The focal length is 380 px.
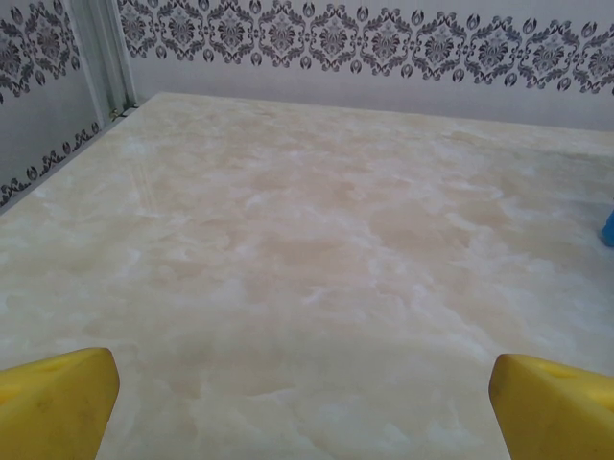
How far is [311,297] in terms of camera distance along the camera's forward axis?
21.9 centimetres

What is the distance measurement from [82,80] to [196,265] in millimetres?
355

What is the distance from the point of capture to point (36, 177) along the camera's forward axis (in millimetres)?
399

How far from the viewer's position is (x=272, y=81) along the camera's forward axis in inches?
18.43

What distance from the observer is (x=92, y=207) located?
0.914ft

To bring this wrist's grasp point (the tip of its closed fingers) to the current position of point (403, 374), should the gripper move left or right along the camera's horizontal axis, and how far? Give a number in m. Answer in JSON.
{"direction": "right", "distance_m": 0.049}

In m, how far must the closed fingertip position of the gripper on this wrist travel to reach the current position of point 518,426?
0.050

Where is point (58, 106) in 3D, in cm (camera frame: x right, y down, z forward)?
(-27.0, -14.1, 41.5)

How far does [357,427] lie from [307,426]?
21 mm

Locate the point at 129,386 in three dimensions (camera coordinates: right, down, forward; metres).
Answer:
(-0.079, 0.070, 0.171)

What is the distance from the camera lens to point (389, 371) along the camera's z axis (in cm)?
18.3

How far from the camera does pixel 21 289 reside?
214 millimetres

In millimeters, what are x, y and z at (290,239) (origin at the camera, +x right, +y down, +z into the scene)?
(-7, 4, 259)

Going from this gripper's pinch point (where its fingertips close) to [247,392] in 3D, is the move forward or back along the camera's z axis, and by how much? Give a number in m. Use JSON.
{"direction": "forward", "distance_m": 0.078}

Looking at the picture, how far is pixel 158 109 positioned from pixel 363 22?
251 mm

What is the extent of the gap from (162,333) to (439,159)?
11.46 inches

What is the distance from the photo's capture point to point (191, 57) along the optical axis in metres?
0.462

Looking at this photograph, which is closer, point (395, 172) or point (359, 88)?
point (395, 172)

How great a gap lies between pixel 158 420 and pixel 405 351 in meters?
0.120

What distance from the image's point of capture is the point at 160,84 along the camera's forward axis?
489mm

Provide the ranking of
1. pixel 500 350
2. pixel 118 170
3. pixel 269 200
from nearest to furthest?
pixel 500 350 → pixel 269 200 → pixel 118 170

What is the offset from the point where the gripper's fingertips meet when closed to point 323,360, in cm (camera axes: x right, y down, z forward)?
(1.1, 2.9, 9.2)

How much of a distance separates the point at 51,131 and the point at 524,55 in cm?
53.1

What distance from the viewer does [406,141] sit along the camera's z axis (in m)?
0.391

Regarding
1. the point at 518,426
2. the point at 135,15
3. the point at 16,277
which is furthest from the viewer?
the point at 135,15

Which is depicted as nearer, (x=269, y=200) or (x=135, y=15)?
(x=269, y=200)

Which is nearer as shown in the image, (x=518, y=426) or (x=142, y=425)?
(x=518, y=426)
